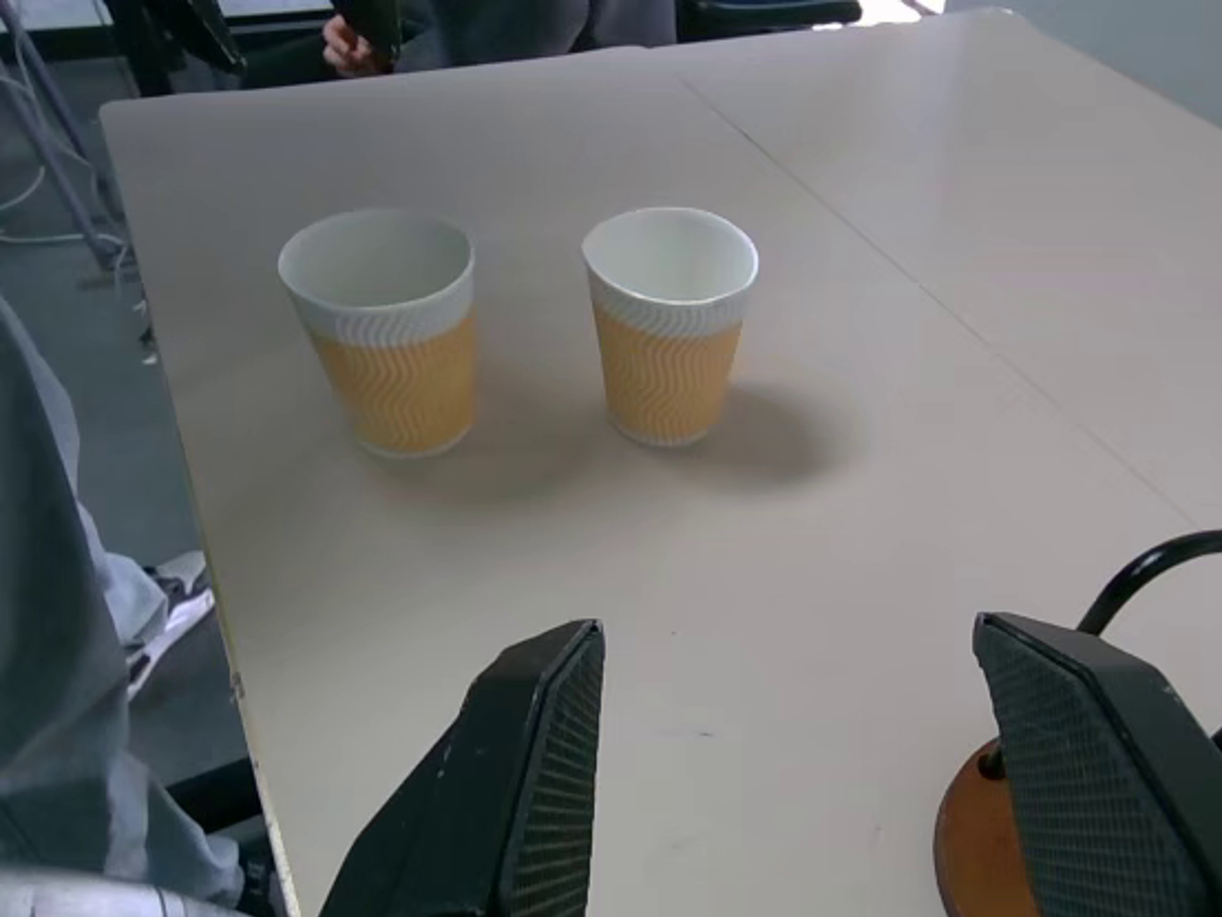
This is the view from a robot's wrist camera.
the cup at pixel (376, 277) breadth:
6.3 cm
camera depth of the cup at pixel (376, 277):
36.6 cm
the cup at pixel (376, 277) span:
10.0 cm
